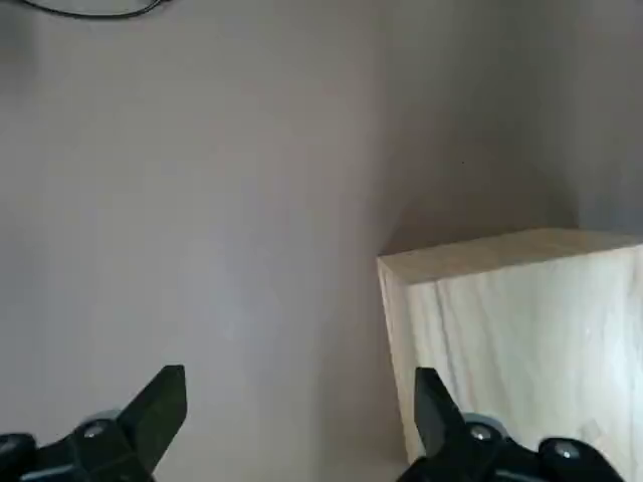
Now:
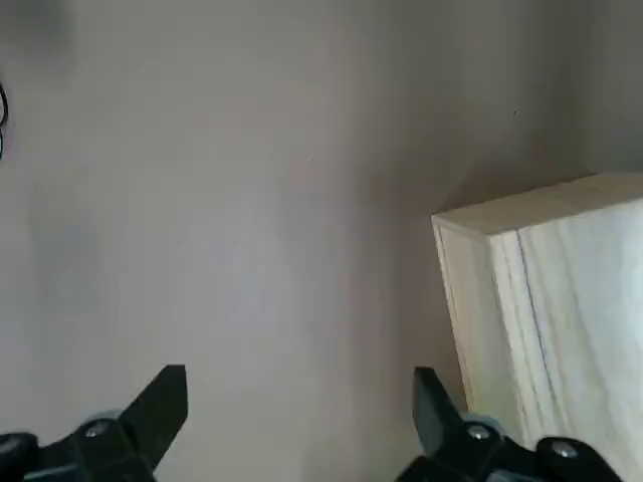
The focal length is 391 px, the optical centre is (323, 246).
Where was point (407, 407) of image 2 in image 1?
[345, 449]
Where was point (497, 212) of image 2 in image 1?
[433, 259]
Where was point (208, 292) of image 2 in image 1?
[149, 318]
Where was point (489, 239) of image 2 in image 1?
[409, 289]
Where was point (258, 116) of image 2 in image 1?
[210, 148]
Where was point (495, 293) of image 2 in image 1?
[414, 344]
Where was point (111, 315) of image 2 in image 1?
[48, 335]
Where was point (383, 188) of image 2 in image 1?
[330, 226]
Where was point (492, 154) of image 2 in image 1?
[440, 200]
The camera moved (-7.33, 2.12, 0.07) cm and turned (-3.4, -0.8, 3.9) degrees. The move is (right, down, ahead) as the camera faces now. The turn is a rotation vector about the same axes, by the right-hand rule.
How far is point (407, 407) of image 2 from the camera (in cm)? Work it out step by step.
Same point in image 1: (345, 449)
Lens distortion: small
With the camera's turn undone = (345, 449) rotated by (3.4, 0.8, -3.9) degrees = (362, 419)
Disparity in x = 362 - 407 = -45 px
Pixels from centre = 362 - 323 = 39 px
Depth = (focal length * move right - pixels from centre * move ahead) / disparity = (391 * (-7.33) - 39 * 0.07) / (-45) = (-2866.03 - 2.73) / (-45) = -2868.76 / (-45) = 63.8 cm
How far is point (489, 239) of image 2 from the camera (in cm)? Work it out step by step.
Same point in image 1: (409, 289)
Lens distortion: small
With the camera's turn undone = (409, 289) rotated by (3.4, 0.8, -3.9) degrees = (416, 260)
Disparity in x = 416 - 489 = -73 px
Pixels from centre = 416 - 323 = 93 px
Depth = (focal length * move right - pixels from centre * move ahead) / disparity = (391 * (-7.33) - 93 * 0.07) / (-73) = (-2866.03 - 6.51) / (-73) = -2872.54 / (-73) = 39.3 cm
